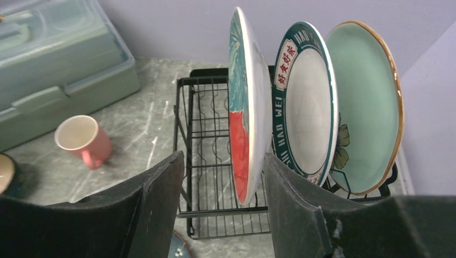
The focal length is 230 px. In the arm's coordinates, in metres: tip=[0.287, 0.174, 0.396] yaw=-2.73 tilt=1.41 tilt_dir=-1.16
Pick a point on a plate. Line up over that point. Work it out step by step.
Plate: pixel (371, 107)
Spot straight below the gripper: (229, 208)
Offset right in the image: about 0.141 m
Offset up in the image: about 0.073 m
Image right, in the arm's axes = (cos(yaw), sin(yaw)) = (cos(-2.73), sin(-2.73)) = (-0.916, -0.400)
Image up, in the arm's axes = (-sin(yaw), cos(yaw)) = (0.400, -0.916)
Move = offset right * image right + offset up * image up = 0.141 * (-0.916, -0.400) + 0.073 * (0.400, -0.916) = (-0.100, -0.123) m
Target = tip + move = (0.287, 0.174) + (-0.100, -0.123) = (0.187, 0.051) m
Length of the move = sqrt((-0.100)^2 + (-0.123)^2) = 0.159 m
Lined up before the move (within 0.02 m)? 0.159 >= 0.02, so no
